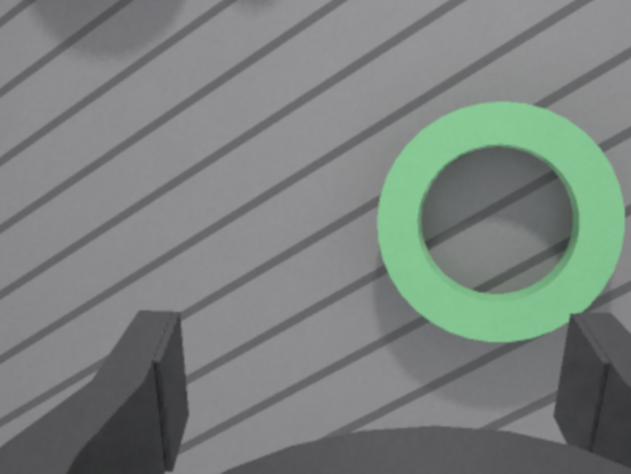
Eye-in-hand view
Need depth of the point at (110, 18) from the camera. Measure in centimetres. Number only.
40.2
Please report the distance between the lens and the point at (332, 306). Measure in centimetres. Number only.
38.6
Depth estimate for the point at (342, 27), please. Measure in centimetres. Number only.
37.3
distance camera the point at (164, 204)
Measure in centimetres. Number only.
40.4
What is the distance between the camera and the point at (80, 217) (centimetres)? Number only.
41.6
